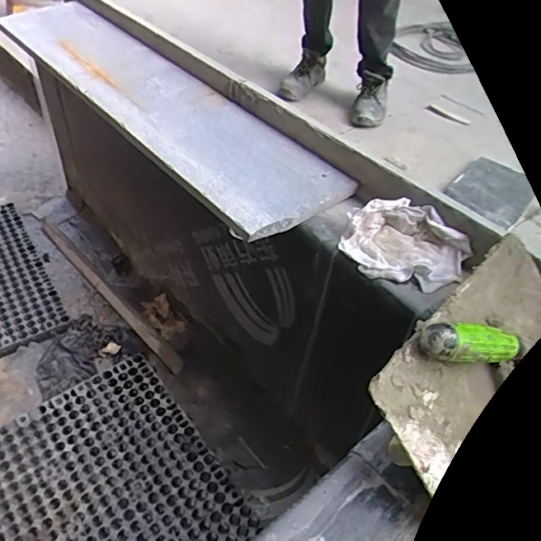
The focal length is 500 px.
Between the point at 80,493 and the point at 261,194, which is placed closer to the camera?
the point at 261,194

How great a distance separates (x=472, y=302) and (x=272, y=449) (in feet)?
2.000

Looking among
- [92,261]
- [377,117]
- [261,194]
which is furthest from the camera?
[377,117]

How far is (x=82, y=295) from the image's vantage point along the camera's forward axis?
1209mm

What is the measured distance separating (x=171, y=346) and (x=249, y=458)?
12.52 inches

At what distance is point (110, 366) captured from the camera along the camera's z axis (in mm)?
1046

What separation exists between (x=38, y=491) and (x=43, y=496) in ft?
0.046

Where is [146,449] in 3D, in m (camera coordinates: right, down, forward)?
(-0.230, 0.330, 0.922)

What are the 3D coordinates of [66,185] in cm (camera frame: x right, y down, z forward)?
(-59.3, -24.8, 144.8)

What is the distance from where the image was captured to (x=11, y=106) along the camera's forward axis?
71.44 inches

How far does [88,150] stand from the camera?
116.4 centimetres

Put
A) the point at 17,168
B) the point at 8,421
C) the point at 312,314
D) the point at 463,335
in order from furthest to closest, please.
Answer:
the point at 17,168 → the point at 8,421 → the point at 312,314 → the point at 463,335

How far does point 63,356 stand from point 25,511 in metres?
0.326

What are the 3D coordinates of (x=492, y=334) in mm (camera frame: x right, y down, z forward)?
(190, 55, 425)

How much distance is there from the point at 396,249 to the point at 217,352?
1.837 feet

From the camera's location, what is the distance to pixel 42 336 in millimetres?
1098

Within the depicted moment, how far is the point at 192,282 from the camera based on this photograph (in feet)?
3.516

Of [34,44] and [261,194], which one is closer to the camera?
[261,194]

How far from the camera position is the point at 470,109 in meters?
2.477

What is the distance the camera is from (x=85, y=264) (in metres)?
1.265

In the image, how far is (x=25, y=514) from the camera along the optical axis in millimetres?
832

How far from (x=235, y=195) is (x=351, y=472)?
0.404 metres
